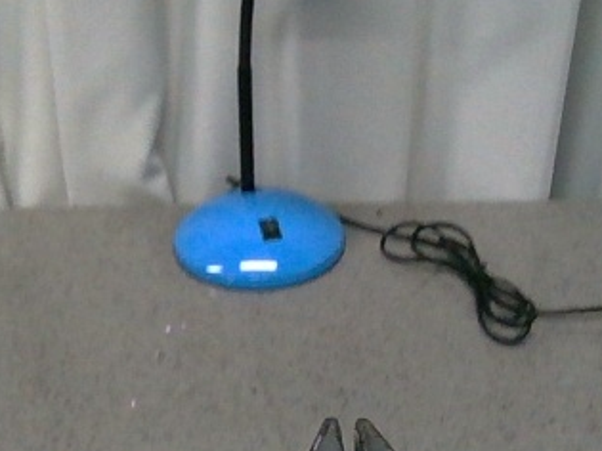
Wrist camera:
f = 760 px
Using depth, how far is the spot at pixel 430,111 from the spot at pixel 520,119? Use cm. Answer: 7.6 centimetres.
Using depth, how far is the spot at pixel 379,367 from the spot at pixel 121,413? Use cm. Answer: 16.8 centimetres.
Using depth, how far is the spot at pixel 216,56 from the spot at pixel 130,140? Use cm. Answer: 10.6 centimetres.
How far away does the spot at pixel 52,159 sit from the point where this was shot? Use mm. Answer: 688 millimetres.
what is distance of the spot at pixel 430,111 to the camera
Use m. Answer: 0.680 metres.
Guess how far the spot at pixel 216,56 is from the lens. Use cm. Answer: 63.1 centimetres.
